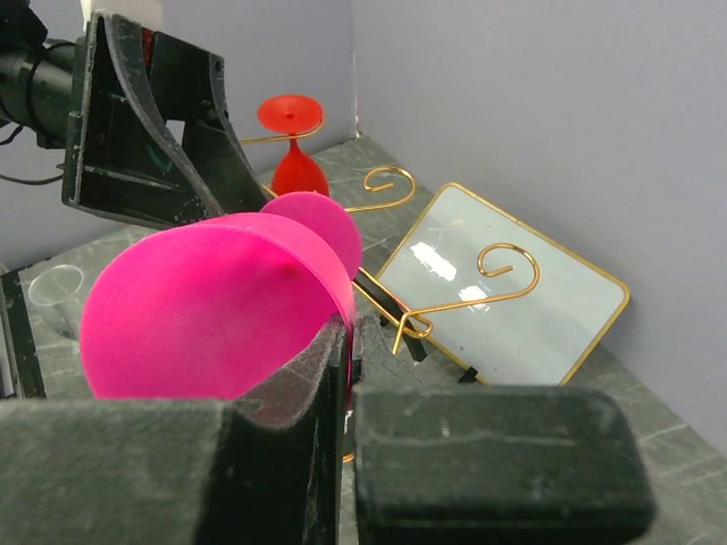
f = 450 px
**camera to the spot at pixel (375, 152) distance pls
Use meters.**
The distance from the camera to the spot at pixel (375, 152) is 0.947 meters.

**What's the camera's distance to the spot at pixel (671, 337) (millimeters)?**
Relative to the camera, the spot at pixel (671, 337) sits at a depth of 559 millimeters.

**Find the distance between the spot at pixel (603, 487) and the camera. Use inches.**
The spot at pixel (603, 487) lies at roughly 1.2 inches from the camera.

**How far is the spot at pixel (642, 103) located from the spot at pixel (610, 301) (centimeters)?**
The actual distance between the spot at pixel (642, 103) and the spot at pixel (610, 301) is close to 23.7 centimeters.

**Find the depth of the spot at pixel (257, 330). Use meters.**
Along the camera's viewing axis, the spot at pixel (257, 330) is 0.179 meters out.

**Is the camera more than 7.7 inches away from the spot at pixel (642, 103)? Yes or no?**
Yes

